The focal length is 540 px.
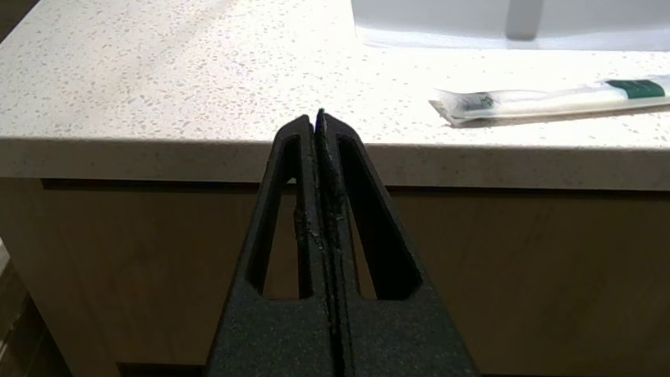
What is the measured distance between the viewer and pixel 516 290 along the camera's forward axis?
493 mm

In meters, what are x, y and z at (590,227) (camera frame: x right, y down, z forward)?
(0.193, 0.029, 0.432)

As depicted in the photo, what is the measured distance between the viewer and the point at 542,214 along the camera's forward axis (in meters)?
0.420

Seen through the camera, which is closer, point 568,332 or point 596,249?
point 596,249

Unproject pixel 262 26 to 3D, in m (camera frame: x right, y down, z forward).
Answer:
(-0.066, -0.145, 0.468)

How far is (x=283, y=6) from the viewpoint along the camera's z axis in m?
0.502

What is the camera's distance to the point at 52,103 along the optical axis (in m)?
0.367

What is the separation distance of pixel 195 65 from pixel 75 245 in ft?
0.633

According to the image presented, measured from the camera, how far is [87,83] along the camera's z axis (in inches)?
15.23

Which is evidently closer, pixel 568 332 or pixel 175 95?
pixel 175 95

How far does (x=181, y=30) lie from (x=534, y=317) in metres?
0.419

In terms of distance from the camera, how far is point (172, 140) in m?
0.345

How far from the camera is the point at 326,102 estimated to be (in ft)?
1.263

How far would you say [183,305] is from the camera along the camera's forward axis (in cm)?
50.9

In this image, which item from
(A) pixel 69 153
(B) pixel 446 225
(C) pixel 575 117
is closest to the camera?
(A) pixel 69 153

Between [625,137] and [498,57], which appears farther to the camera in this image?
[498,57]

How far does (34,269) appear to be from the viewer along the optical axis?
473mm

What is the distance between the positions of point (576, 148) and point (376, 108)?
0.132m

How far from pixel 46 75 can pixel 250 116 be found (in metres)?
0.174

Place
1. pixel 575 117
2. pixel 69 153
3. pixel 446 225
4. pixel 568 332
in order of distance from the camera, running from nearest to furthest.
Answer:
pixel 69 153 → pixel 575 117 → pixel 446 225 → pixel 568 332

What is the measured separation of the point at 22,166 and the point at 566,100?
1.259 ft

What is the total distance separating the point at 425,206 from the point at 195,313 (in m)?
0.256

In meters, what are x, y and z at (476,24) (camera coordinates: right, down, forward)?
(0.192, -0.226, 0.748)
